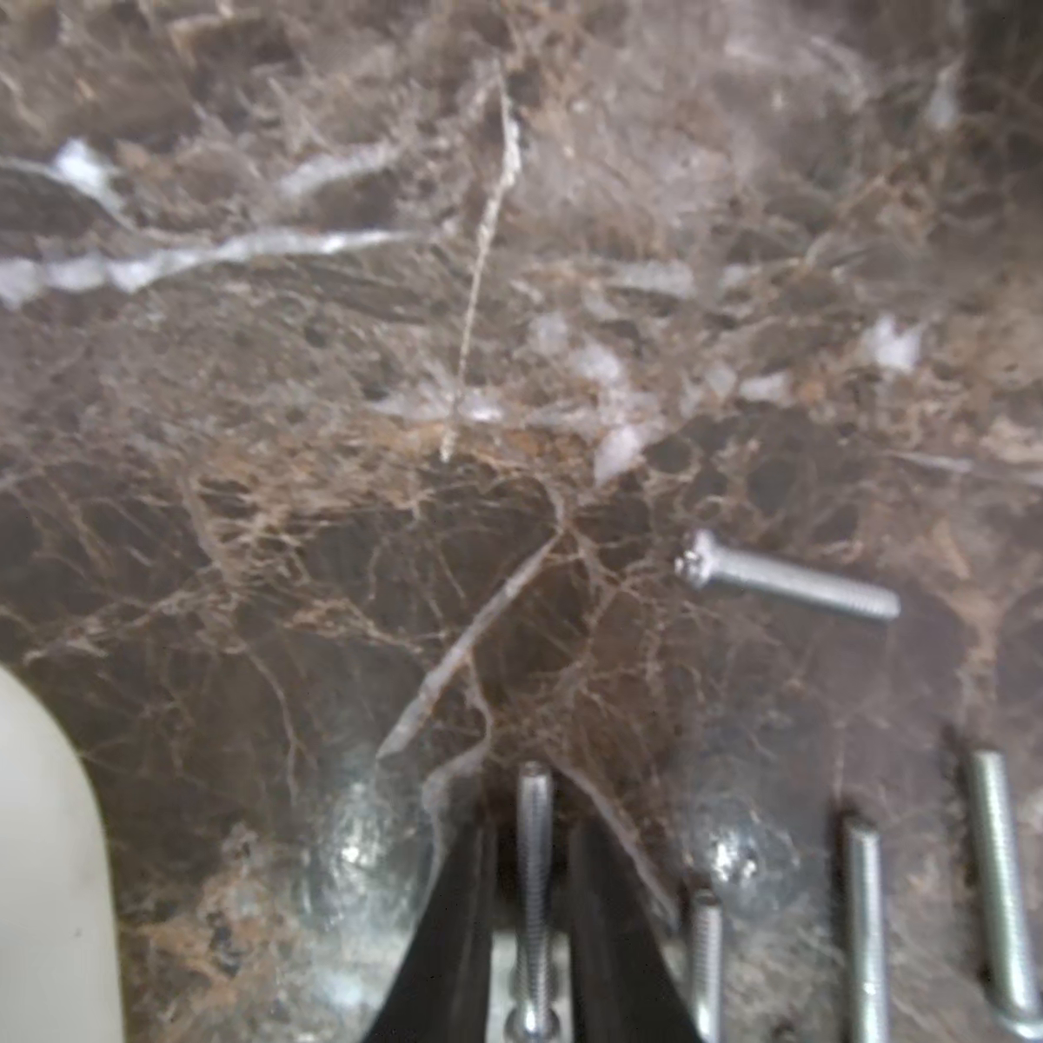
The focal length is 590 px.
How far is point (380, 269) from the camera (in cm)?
8.9
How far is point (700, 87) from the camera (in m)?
0.086
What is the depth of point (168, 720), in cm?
9.7
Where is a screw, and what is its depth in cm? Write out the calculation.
Pixel: (711, 562)
Opposite edges: (682, 553), (887, 620)
Span in the image = sqrt((887 - 682)^2 + (620 - 553)^2) = 216 px
Physical span: about 3.4 cm
Distance = focal length * physical span / span in the image = 590 * 3.4 / 216 = 9.3 cm
